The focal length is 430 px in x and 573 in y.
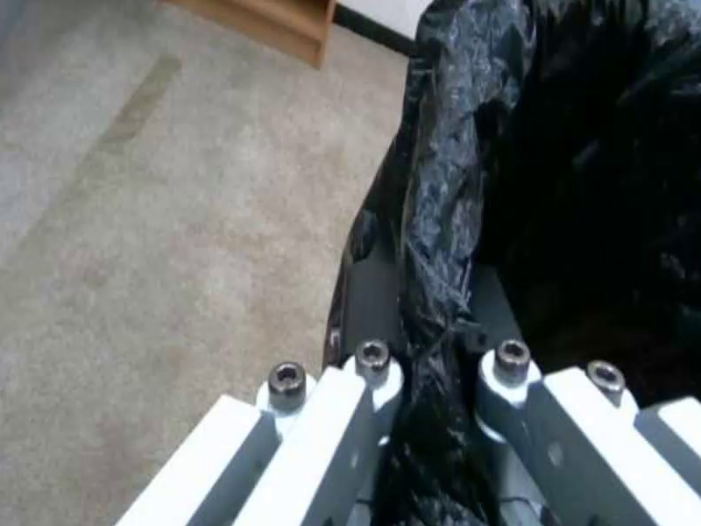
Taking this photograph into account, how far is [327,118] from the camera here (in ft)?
3.123

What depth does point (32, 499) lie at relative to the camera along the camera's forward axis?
371mm

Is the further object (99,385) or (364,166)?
(364,166)

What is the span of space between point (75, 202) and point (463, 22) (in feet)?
1.955

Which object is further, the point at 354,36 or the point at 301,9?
the point at 354,36

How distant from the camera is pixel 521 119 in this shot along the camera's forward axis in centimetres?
14.9

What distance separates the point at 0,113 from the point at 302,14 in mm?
672

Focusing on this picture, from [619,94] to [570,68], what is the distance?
3.3 centimetres

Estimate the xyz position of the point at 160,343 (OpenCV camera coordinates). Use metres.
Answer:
(-0.211, 0.067, 0.493)

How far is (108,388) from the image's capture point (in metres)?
0.444

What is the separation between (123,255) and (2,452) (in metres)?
0.209

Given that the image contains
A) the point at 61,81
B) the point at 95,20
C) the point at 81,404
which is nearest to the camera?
the point at 81,404

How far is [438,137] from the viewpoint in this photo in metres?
0.109

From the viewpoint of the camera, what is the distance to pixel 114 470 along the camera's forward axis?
402 millimetres

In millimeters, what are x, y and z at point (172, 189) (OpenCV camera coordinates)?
(-262, -82, 648)

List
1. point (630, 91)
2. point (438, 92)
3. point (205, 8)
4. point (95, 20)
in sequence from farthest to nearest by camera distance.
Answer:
point (205, 8)
point (95, 20)
point (630, 91)
point (438, 92)

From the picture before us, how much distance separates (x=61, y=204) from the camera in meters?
0.561

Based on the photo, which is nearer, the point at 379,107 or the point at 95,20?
the point at 95,20

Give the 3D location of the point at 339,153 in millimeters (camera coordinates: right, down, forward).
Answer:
(-19, -168, 878)

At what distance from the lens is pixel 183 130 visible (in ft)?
2.431

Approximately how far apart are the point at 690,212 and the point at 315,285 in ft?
1.626

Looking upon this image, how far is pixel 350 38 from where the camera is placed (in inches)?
51.56

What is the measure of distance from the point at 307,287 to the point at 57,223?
1.030ft
